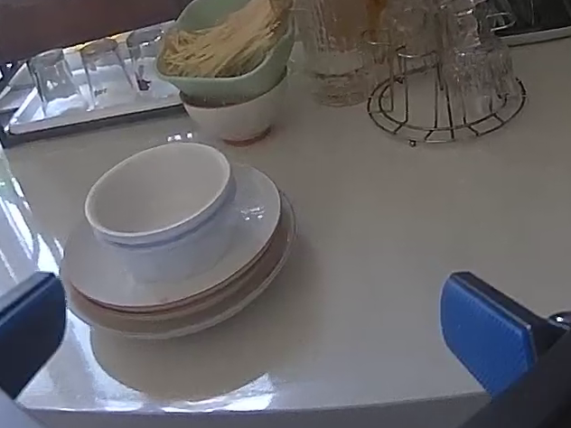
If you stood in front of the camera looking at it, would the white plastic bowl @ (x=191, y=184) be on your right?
Yes.

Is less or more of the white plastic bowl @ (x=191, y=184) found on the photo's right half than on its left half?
Less.

